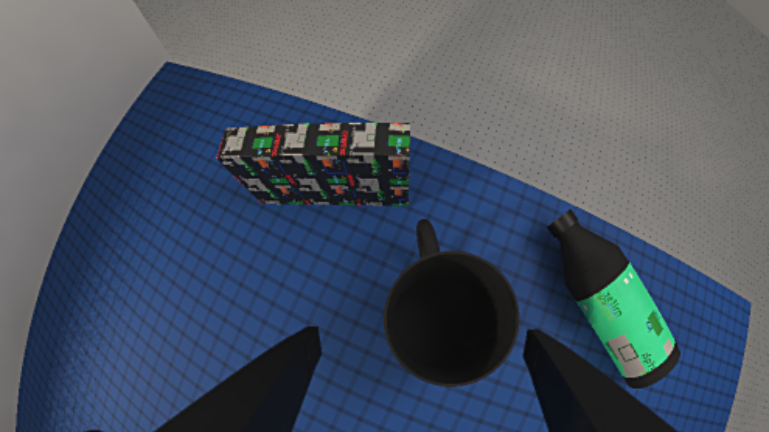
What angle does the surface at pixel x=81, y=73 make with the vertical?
0°.

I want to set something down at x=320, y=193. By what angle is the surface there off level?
90°.

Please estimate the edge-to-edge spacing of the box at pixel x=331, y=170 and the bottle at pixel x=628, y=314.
13.4 cm.

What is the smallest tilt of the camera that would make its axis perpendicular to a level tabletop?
20°.

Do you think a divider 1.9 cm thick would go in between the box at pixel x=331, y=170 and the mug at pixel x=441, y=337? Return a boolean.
True

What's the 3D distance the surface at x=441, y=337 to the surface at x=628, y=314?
17.0 cm.

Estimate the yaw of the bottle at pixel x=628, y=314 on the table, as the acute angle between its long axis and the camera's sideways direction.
59°.

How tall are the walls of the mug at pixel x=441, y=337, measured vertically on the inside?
9.5 cm.

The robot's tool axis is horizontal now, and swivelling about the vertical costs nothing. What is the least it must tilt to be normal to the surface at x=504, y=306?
0°.

